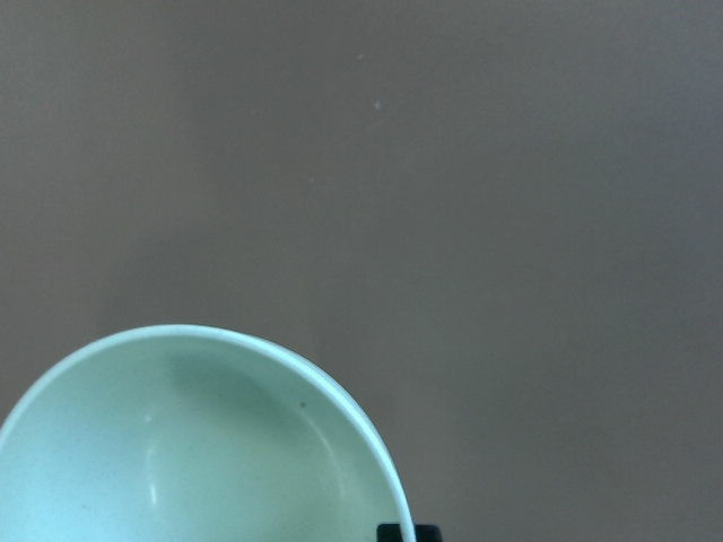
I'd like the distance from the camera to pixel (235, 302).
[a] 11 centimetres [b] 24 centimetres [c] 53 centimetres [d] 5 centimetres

b

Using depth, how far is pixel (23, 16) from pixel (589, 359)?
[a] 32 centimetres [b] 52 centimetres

a

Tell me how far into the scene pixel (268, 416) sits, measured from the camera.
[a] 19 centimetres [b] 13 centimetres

a

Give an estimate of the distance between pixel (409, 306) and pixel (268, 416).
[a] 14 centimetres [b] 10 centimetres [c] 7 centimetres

c

